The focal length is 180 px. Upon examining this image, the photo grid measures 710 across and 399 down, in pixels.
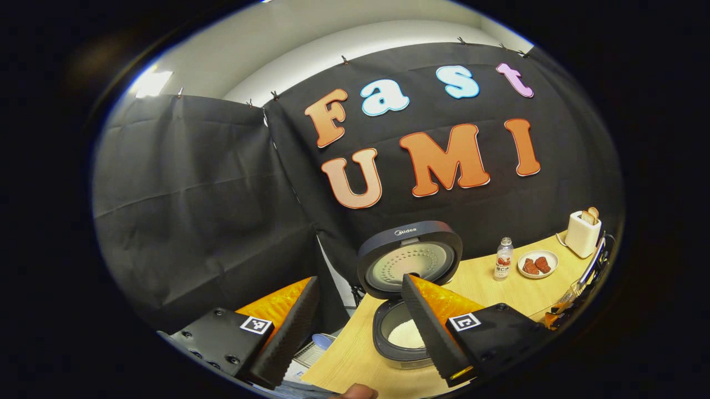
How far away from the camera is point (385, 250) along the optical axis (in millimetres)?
306

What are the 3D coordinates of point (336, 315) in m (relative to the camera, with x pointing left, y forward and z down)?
(0.158, 1.169, 1.056)

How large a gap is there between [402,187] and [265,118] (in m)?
1.134

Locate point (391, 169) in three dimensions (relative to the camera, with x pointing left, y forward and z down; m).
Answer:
(-0.163, 0.798, -0.171)

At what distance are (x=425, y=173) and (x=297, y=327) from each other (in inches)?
29.77

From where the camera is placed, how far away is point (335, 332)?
1.126m

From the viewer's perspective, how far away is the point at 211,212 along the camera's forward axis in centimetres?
54.2

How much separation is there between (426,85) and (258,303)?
0.958 m

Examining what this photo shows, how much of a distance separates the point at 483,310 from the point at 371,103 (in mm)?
938

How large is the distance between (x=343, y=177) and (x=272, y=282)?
715 mm

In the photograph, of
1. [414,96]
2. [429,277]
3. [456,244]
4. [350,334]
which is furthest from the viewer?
[414,96]

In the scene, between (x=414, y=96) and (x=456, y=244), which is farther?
(x=414, y=96)

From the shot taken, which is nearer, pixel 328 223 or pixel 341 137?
pixel 341 137

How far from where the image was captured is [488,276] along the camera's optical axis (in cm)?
48.5

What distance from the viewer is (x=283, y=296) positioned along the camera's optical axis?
0.102 meters

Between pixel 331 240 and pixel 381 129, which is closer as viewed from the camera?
pixel 381 129

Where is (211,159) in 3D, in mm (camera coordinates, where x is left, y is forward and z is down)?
(677, 597, -225)

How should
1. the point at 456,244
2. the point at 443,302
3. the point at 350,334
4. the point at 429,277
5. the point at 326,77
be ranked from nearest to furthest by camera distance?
the point at 443,302
the point at 456,244
the point at 429,277
the point at 350,334
the point at 326,77

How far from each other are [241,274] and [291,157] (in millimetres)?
836

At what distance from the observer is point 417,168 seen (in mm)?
729

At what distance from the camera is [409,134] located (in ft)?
2.347

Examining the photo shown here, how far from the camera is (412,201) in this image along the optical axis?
2.574 ft

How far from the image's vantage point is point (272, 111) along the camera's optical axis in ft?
3.421
